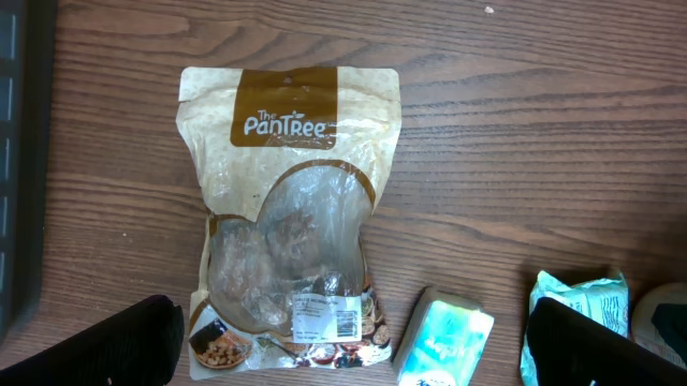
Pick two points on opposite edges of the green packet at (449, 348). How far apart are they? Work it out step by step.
True size ~ 5.7 cm
Opposite edges: (406, 331), (478, 360)
Apparent size = sqrt((478 - 406)**2 + (360 - 331)**2) = 78 px
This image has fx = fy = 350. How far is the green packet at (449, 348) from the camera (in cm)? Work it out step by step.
Depth = focal length * true size / apparent size = 350 * 5.7 / 78 = 25.6 cm
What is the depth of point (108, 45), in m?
0.25
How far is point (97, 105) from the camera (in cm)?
25.5
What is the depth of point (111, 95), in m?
0.25
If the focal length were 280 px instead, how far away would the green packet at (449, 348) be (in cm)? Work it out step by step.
Depth = focal length * true size / apparent size = 280 * 5.7 / 78 = 20.5 cm
